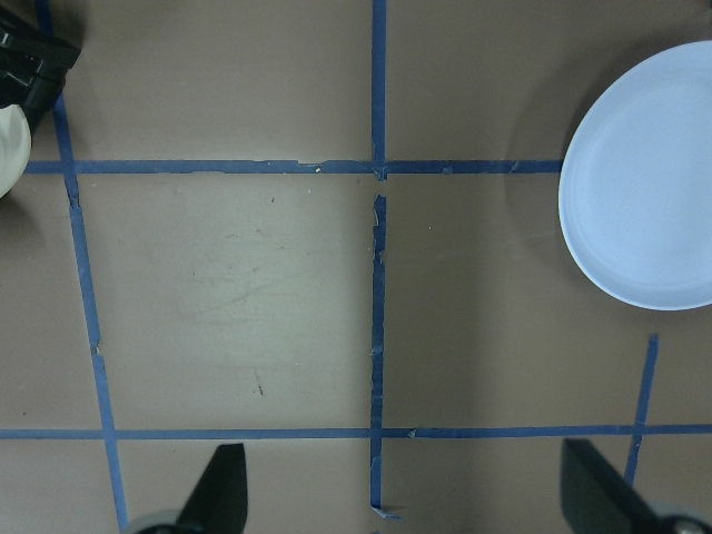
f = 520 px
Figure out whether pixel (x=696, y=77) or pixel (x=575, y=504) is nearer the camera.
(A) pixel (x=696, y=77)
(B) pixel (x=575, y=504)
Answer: (B)
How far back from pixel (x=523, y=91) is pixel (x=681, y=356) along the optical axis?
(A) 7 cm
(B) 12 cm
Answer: (A)
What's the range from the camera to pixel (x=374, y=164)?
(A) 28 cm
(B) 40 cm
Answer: (B)
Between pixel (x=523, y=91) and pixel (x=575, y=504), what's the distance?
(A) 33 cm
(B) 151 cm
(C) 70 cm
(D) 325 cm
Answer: (A)
